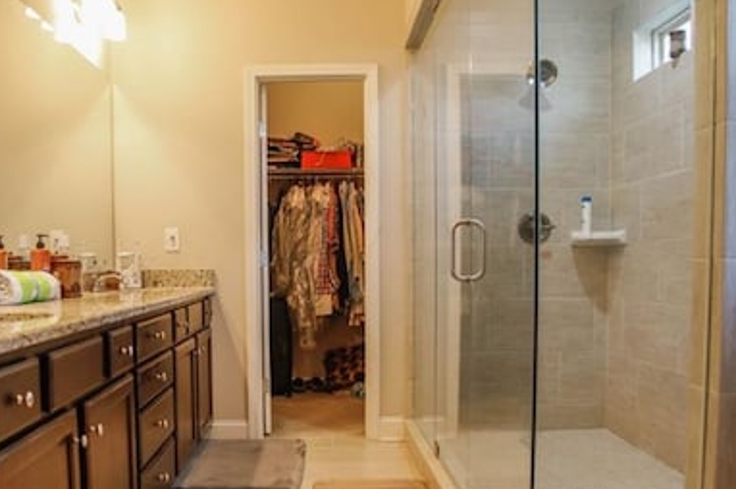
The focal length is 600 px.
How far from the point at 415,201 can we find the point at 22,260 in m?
1.88

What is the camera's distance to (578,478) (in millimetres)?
2440

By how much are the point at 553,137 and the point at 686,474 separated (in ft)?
6.05

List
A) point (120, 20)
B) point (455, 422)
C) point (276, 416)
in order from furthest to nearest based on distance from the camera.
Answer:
point (276, 416) > point (120, 20) > point (455, 422)

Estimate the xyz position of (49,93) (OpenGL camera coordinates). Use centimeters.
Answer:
(-139, 65, -256)

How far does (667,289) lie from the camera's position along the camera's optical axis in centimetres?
274

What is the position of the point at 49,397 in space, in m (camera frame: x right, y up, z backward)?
(-0.69, -0.33, -1.20)

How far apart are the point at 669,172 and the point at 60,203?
2.63 m

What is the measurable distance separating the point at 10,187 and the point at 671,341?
2.76 meters

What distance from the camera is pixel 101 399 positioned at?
1477mm

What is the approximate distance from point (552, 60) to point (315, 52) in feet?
3.80

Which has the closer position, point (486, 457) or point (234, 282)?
point (486, 457)

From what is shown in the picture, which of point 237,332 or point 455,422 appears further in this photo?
point 237,332

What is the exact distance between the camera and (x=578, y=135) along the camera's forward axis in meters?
3.10

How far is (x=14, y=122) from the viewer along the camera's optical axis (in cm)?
228

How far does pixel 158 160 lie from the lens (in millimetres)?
3168

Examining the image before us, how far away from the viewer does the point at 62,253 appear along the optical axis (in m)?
2.55

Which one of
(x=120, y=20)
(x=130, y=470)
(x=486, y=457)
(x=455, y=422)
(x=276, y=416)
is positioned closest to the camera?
(x=130, y=470)

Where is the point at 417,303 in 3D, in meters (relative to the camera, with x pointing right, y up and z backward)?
(0.24, -0.31, -3.13)

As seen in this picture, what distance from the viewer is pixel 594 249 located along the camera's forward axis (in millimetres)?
3165

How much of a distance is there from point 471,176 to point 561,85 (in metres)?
0.86

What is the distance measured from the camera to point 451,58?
2.75m
